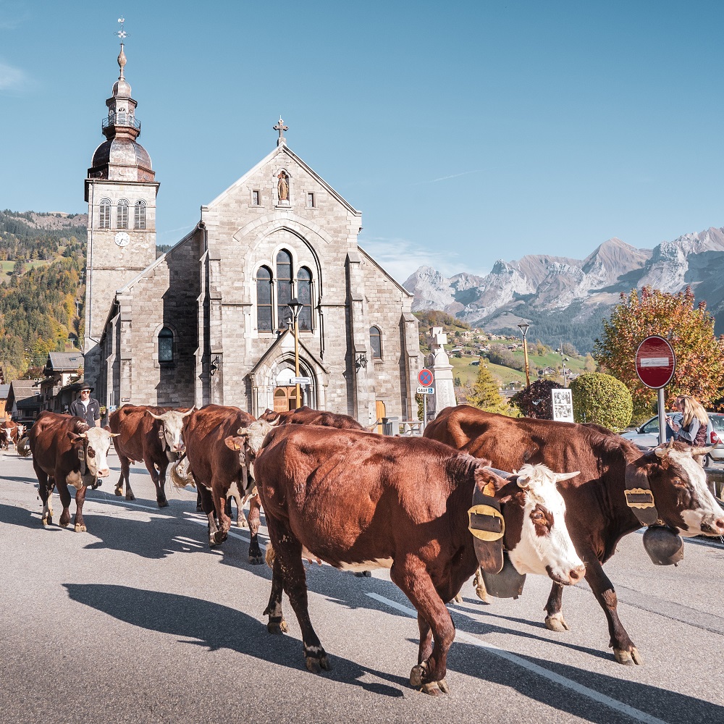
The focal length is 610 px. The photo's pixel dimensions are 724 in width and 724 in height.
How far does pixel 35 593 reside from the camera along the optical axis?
6566mm

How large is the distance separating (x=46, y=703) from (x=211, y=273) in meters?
27.7

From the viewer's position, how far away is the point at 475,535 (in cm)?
375

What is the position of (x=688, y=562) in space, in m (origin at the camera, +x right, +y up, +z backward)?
(4.39, -2.69, -8.16)

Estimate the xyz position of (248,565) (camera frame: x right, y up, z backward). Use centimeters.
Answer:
(-144, -259, -771)

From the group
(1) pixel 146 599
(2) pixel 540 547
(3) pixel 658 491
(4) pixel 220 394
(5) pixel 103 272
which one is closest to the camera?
(2) pixel 540 547

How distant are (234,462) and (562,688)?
16.1 ft

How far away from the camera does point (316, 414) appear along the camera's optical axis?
9.60 m

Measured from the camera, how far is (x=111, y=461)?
74.2 feet

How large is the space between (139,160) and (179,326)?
24388 mm

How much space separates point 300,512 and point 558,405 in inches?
507

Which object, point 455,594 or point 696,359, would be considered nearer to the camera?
point 455,594

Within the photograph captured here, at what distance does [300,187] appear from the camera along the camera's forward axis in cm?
3294

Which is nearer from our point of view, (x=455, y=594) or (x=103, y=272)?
(x=455, y=594)

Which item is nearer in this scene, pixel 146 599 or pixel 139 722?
pixel 139 722

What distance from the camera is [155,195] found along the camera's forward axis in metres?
48.5

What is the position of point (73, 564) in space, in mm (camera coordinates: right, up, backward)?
(-3713, -2605, -7812)

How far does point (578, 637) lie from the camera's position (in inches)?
205

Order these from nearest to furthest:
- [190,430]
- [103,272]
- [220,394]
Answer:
[190,430] < [220,394] < [103,272]

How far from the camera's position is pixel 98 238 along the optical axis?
4709 cm

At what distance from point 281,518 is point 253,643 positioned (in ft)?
3.73

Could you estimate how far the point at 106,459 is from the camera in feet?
31.8

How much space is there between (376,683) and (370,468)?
150 cm
